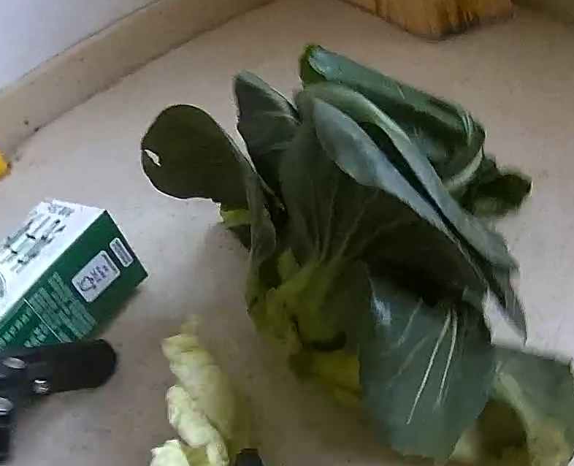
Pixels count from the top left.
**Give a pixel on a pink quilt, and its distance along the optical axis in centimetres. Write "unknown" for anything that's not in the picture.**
unknown

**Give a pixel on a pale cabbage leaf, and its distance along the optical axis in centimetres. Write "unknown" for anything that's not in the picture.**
(199, 424), 12.4 centimetres

